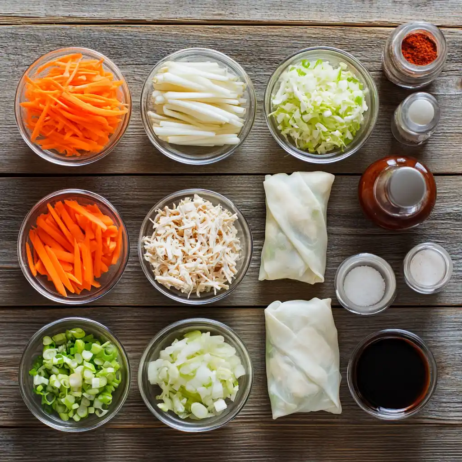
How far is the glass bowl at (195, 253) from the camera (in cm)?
92.5
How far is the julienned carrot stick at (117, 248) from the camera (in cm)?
90.2
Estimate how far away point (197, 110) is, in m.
0.93
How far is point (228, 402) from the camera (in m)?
0.92
